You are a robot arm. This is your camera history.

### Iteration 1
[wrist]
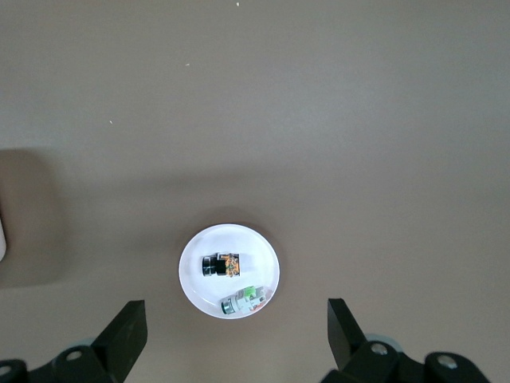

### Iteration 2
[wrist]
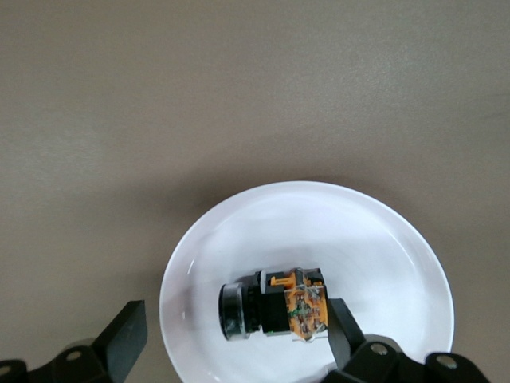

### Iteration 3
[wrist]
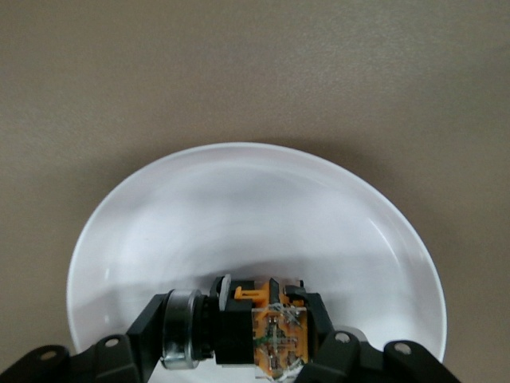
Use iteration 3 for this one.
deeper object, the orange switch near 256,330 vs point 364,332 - Point 364,332.
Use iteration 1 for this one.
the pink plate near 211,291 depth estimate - 58.5 cm.

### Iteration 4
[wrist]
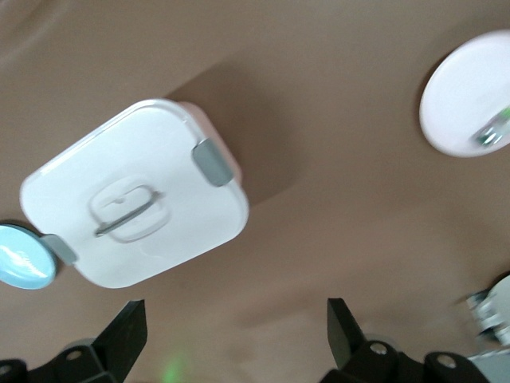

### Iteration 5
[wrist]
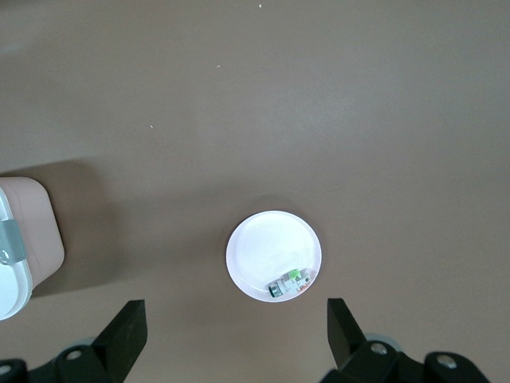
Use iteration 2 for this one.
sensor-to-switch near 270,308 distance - 18.6 cm.
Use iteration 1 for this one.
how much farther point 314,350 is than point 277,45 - 9.2 cm.
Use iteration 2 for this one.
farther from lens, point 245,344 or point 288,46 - Point 245,344.
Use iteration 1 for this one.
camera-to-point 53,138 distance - 54.2 cm.
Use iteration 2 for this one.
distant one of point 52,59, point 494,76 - Point 52,59.
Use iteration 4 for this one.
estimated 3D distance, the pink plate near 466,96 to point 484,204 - 21.9 cm.
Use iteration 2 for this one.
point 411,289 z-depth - 19.8 cm.
